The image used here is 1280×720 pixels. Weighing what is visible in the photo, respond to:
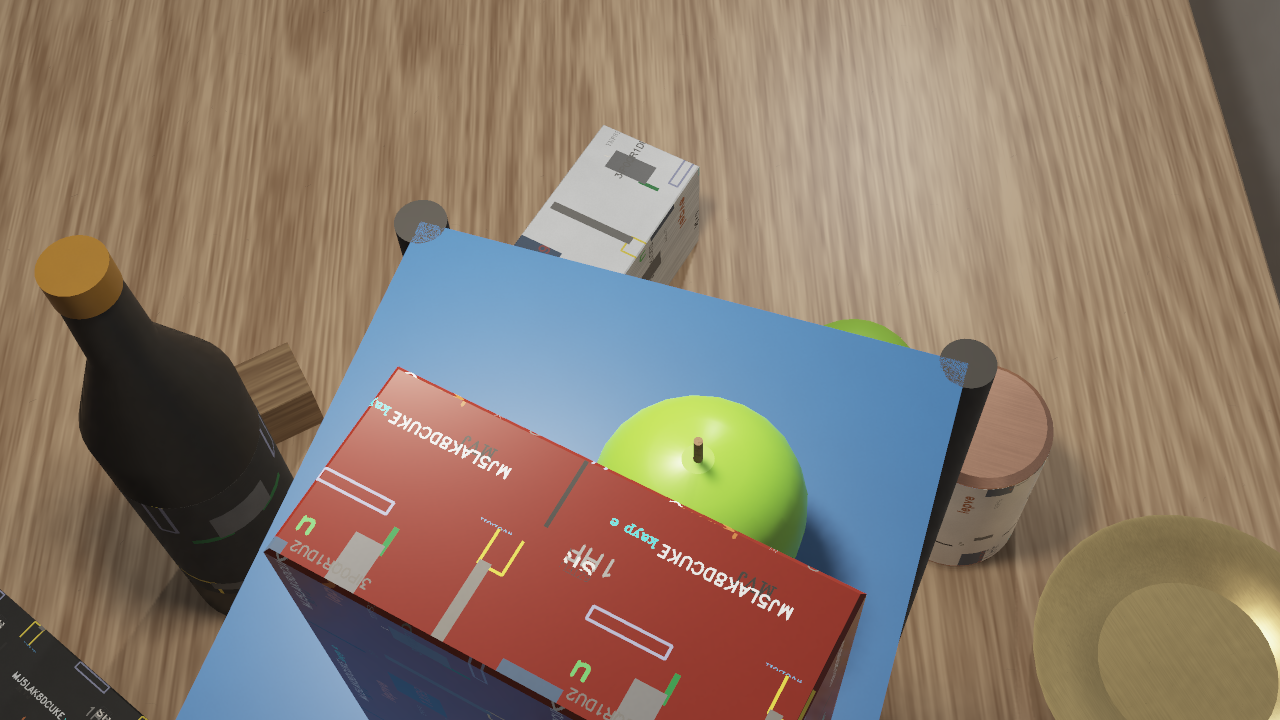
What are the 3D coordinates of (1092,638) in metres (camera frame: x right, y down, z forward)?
(0.248, 0.153, 0.810)

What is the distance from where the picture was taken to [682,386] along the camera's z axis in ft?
1.513

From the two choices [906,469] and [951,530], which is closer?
[906,469]

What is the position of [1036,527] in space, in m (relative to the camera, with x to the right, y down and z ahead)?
(0.229, 0.097, 0.850)

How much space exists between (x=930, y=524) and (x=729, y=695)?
0.342 meters

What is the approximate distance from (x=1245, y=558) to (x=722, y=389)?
490mm

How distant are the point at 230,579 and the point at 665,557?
60.3cm

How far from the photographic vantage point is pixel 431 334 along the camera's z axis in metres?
0.474

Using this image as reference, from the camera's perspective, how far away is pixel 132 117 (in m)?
1.025

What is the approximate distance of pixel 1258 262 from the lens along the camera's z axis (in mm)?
938

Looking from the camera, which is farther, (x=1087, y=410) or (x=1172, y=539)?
(x=1087, y=410)

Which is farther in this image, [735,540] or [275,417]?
[275,417]

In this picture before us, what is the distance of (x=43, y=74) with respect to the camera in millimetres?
1047

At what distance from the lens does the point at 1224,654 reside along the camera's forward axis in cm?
80.5

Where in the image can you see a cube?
(280,393)

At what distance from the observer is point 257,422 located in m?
0.723

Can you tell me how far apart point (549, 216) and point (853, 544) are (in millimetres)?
478

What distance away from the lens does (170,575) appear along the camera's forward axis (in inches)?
33.46
